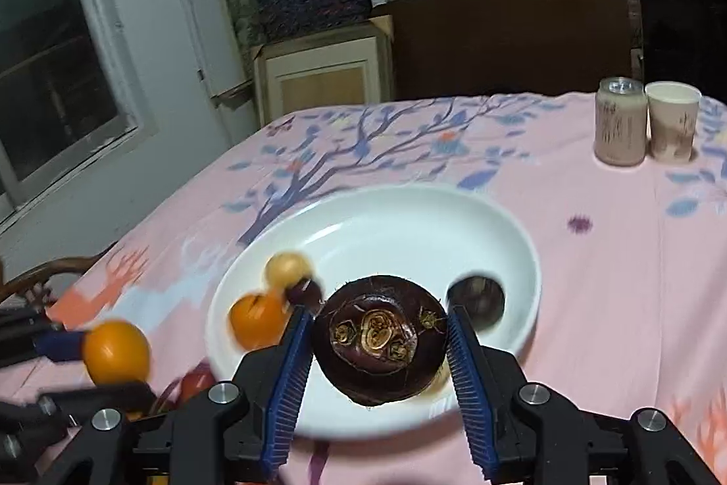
> Which is nearer to bumping into the top border of the picture: the paper cup or the dark purple fruit at 379,335?
A: the paper cup
B: the dark purple fruit
A
> Which side, left or right, should the arm veer to deliberately nudge the paper cup?
A: right
B: left
A
> To push the paper cup out of the shot without it ever being centred, should the camera turn right or left?
A: left
B: right
A
